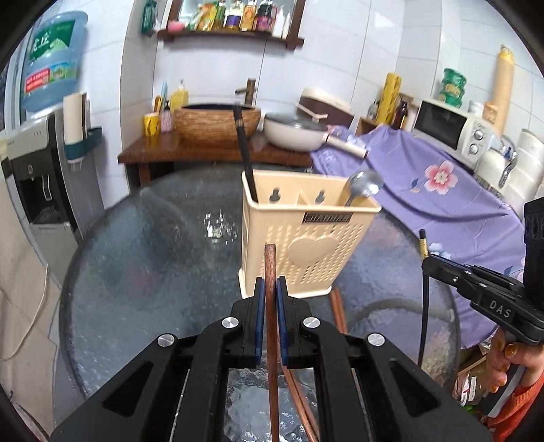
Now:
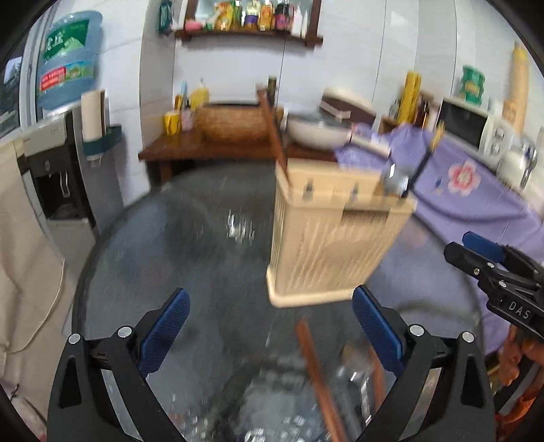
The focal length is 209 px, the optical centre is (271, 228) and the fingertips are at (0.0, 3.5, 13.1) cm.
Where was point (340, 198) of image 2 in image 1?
[306, 201]
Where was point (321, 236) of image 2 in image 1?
[285, 237]
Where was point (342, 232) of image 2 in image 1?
[306, 234]
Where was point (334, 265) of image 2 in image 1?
[301, 265]
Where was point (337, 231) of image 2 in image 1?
[301, 232]
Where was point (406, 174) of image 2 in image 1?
[372, 179]
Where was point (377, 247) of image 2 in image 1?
[343, 247]
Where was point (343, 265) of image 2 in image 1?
[310, 265]
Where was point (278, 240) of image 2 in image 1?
[246, 241]
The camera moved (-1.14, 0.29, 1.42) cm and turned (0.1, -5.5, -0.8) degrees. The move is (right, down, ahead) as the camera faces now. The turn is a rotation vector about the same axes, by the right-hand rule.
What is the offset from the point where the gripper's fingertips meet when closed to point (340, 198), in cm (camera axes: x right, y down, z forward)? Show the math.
Match in image 1: (306, 201)
Lens distortion: too large to triangulate
Estimated depth ≈ 15.7 cm
Right of the camera ≈ 5.4 cm
Down from the camera ≈ -2.4 cm
Offset = (right, down, depth) - fingertips = (5.4, -2.4, 15.7) - (0.0, 3.5, 13.1) = (5.4, -5.9, 2.6) cm
Would the fingertips close on that exact spot? no
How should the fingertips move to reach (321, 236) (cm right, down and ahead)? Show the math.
Match in image 1: (285, 237)
Lens distortion: small
Without the rotation = (285, 237) rotated by (-0.1, 5.5, 0.8) degrees = (305, 238)
Disparity in x = 305 - 321 = -16 px
Pixels from centre = 305 - 271 = 34 px
Depth = (focal length × move right - pixels from centre × move ahead) / disparity = (209 × (-1.14) - 34 × 1.42) / (-16) = (-238.26 - 48.28) / (-16) = -286.54 / (-16) = 17.9 cm
Right of the camera = (x - centre x) × depth / focal length = (321 - 271) × 17.9 / 209 = 4.3 cm
Down from the camera = (y - centre y) × depth / focal length = (236 - 228) × 17.9 / 209 = 0.7 cm
Offset = (right, down, depth) - fingertips = (4.3, 0.7, 17.9) - (0.0, 3.5, 13.1) = (4.3, -2.8, 4.8) cm
Would the fingertips close on that exact spot? no
